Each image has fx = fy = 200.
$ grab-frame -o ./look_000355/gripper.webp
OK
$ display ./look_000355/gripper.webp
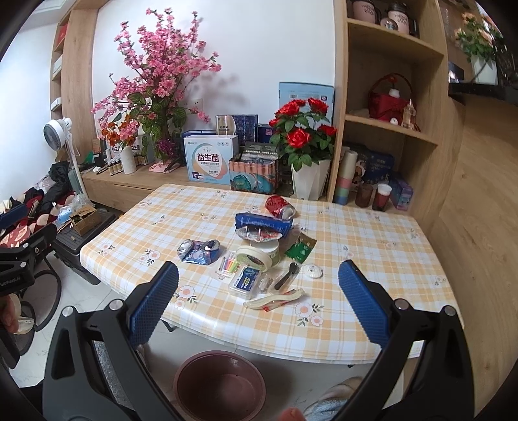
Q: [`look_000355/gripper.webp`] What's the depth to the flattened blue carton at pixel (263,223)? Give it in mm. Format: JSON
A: {"result_mm": 507}
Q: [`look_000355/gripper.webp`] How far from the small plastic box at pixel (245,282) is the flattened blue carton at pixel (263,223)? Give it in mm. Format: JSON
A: {"result_mm": 156}
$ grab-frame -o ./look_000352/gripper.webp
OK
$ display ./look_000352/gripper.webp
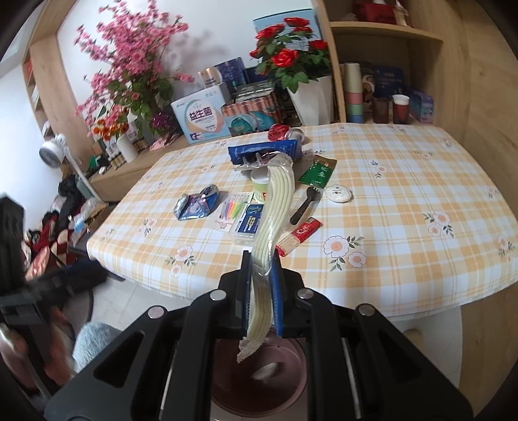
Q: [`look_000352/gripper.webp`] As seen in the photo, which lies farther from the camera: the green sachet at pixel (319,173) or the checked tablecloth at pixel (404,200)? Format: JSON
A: {"result": "green sachet"}
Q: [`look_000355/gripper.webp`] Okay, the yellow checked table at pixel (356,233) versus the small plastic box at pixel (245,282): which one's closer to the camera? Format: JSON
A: {"result": "small plastic box"}
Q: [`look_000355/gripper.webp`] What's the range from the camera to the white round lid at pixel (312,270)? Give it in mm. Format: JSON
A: {"result_mm": 464}
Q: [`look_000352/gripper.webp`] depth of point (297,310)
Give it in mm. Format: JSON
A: {"result_mm": 71}
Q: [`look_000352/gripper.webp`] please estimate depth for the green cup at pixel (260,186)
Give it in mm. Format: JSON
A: {"result_mm": 371}
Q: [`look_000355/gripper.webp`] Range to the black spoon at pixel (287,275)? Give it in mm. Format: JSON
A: {"result_mm": 448}
